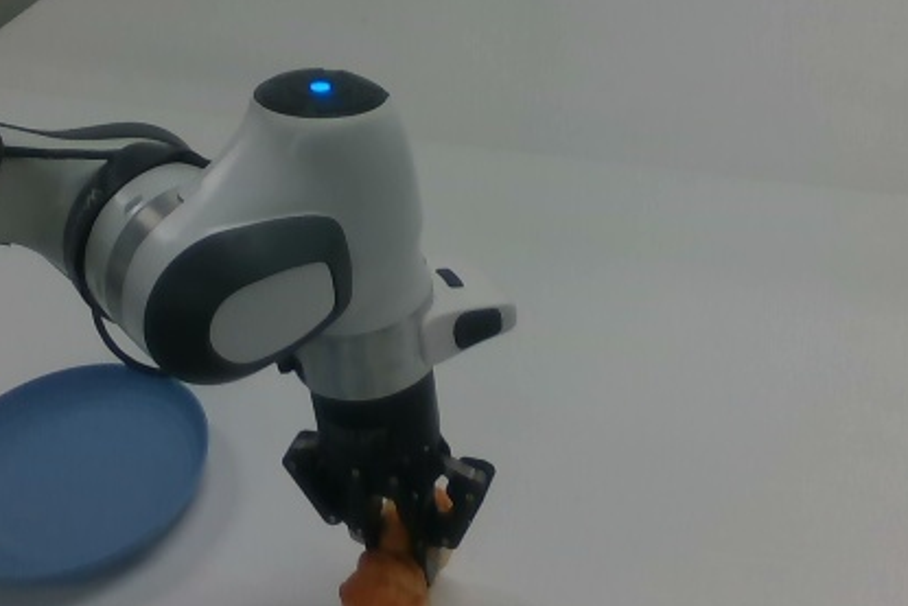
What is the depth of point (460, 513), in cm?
79.8
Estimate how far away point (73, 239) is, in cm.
69.7
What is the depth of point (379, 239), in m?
0.686
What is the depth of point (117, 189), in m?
0.685
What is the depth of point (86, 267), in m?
0.686
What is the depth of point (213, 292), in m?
0.630
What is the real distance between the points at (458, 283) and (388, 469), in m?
0.128
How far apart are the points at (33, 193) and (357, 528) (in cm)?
30.9
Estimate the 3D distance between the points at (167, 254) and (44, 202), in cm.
10.5
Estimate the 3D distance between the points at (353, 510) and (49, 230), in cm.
26.9
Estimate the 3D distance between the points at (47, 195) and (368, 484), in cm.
27.3
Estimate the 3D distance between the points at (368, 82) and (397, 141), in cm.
3.5
